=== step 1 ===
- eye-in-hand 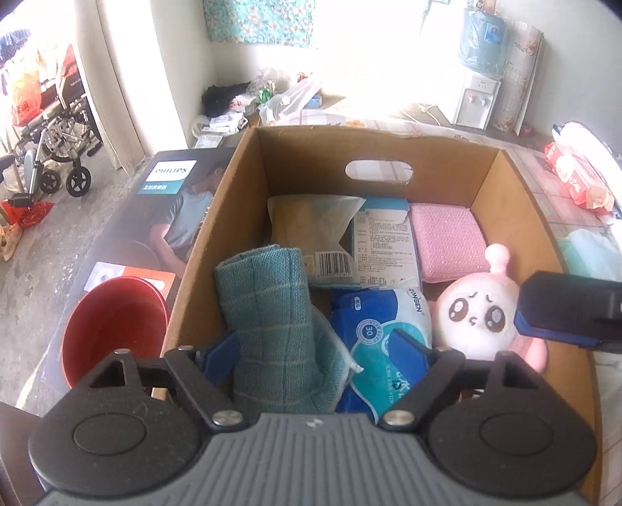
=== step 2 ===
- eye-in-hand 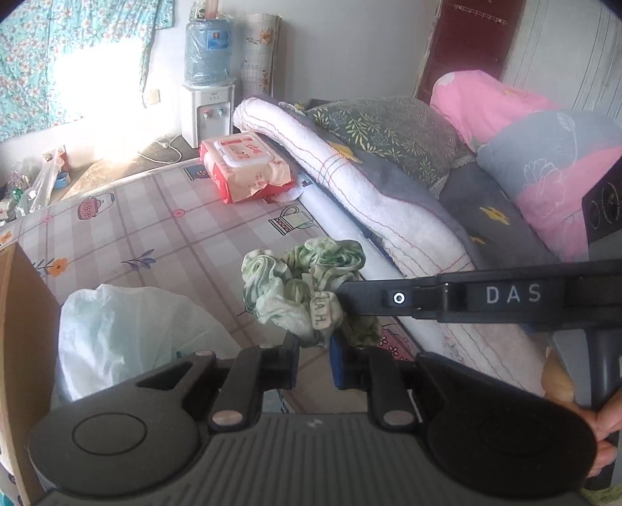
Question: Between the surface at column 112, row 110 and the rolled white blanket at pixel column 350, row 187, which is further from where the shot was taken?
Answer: The surface at column 112, row 110

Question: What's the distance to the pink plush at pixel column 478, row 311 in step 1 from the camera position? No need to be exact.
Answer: 20 cm

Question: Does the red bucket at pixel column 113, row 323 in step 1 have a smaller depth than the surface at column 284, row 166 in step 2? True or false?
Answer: True

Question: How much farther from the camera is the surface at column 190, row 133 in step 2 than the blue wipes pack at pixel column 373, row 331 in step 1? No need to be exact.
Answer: 121 cm

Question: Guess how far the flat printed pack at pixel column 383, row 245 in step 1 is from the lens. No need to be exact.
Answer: 31 cm

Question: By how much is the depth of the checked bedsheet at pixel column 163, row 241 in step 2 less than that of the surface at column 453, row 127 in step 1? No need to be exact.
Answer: 107 cm

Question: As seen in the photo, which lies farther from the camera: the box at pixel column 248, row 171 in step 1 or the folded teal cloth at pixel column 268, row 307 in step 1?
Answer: The box

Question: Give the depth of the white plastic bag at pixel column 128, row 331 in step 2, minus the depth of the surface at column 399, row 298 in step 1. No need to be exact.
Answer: -8 cm

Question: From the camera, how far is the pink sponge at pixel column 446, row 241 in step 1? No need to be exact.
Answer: 31 cm

